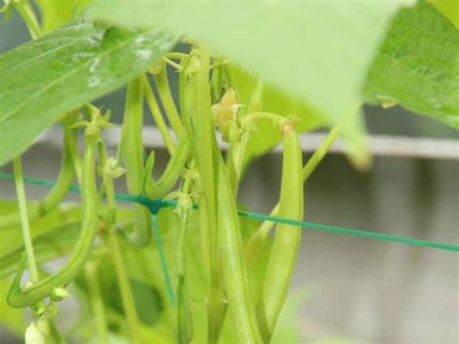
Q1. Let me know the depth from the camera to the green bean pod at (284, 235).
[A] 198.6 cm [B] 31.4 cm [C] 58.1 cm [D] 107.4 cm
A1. [C]

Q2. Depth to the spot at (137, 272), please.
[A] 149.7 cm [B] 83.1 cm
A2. [B]

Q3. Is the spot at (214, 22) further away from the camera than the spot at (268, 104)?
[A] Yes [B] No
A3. [B]

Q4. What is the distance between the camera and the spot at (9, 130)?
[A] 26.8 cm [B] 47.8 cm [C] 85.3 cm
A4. [B]

